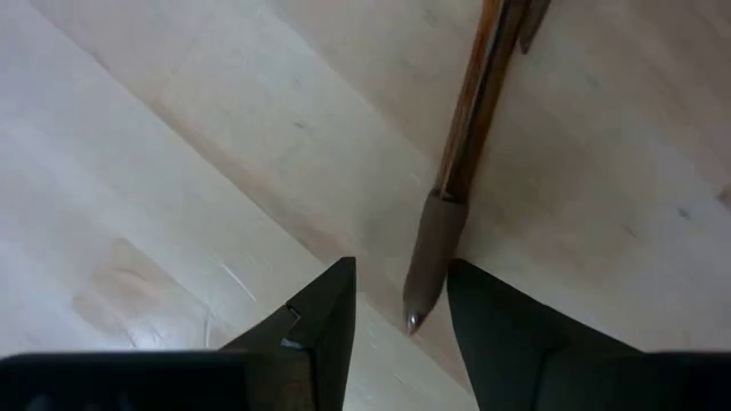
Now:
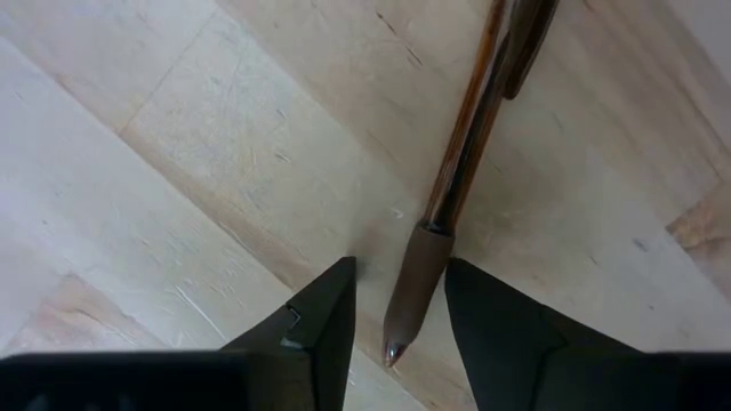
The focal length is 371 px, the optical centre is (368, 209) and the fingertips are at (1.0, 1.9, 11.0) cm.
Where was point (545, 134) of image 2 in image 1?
[571, 89]
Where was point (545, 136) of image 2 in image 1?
[571, 92]
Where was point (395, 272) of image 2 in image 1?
[413, 238]
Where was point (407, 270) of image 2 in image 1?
[423, 238]
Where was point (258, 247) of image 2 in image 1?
[282, 213]
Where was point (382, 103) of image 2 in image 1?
[396, 66]
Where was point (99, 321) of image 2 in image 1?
[148, 281]
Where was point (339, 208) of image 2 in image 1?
[357, 174]
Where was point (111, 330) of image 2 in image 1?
[157, 290]
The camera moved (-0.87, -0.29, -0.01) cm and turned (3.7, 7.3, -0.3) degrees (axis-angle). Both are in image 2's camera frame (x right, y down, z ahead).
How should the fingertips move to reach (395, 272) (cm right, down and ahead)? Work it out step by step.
In image 1: (413, 238)
Lens distortion: small
With the camera's turn undone = (413, 238) rotated by (-3.7, -7.3, 0.3) degrees = (365, 262)
Disparity in x = 365 - 395 = -30 px
Pixels from centre = 365 - 368 = -3 px
Depth = (focal length · move right - pixels from centre · move ahead) / disparity = (371 · (-0.87) - (-3) · (-0.01)) / (-30) = (-322.77 - 0.03) / (-30) = -322.8 / (-30) = 10.8 cm
Right of the camera = (x - centre x) · depth / focal length = (395 - 368) · 10.8 / 371 = 0.8 cm
Down from the camera = (y - centre y) · depth / focal length = (272 - 209) · 10.8 / 371 = 1.8 cm
Offset = (right, down, depth) - fingertips = (0.8, 1.8, 10.8) - (1.0, 1.9, 11.0) = (-0.2, -0.1, -0.2) cm
Between the fingers? yes
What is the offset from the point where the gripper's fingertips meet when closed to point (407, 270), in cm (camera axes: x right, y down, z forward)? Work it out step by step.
In image 1: (423, 238)
Lens distortion: small
With the camera's turn undone = (423, 238) rotated by (-3.7, -7.3, 0.3) degrees = (375, 262)
Disparity in x = 375 - 407 = -32 px
Pixels from centre = 375 - 368 = 7 px
Depth = (focal length · move right - pixels from centre · move ahead) / disparity = (371 · (-0.87) - 7 · (-0.01)) / (-32) = (-322.77 - (-0.07)) / (-32) = -322.7 / (-32) = 10.1 cm
Right of the camera = (x - centre x) · depth / focal length = (407 - 368) · 10.1 / 371 = 1.1 cm
Down from the camera = (y - centre y) · depth / focal length = (270 - 209) · 10.1 / 371 = 1.7 cm
Offset = (right, down, depth) - fingertips = (1.1, 1.7, 10.1) - (1.0, 1.9, 11.0) = (0.1, -0.2, -0.9) cm
Between the fingers? yes
